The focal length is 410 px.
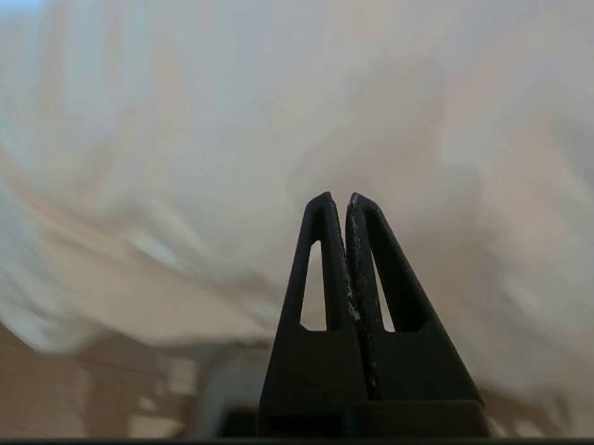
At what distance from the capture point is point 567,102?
0.777ft

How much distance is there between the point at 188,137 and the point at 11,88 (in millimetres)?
210

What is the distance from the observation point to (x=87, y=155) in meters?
0.40

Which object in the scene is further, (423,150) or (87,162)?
(87,162)

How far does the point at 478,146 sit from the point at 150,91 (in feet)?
0.91

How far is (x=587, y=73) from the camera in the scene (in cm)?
23.2

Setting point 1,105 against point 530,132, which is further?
point 1,105

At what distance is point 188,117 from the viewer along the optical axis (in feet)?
1.17

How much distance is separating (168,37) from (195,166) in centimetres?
12.0

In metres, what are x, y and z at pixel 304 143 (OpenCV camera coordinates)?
(0.006, -0.059, 0.310)

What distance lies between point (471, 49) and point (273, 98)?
14.6 centimetres

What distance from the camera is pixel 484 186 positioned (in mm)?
262

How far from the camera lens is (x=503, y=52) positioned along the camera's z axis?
0.830 feet

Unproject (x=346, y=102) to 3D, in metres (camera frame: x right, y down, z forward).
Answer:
(0.036, -0.087, 0.299)

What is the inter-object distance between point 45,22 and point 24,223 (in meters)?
0.20

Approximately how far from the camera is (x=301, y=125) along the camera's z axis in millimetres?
313

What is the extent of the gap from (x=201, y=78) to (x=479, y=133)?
22.8 cm

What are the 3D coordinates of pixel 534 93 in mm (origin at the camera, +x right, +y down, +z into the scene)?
(144, -79, 244)

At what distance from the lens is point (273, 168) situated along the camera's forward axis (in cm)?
32.1

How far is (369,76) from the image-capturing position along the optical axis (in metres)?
0.29

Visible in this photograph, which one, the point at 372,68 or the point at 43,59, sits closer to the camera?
the point at 372,68
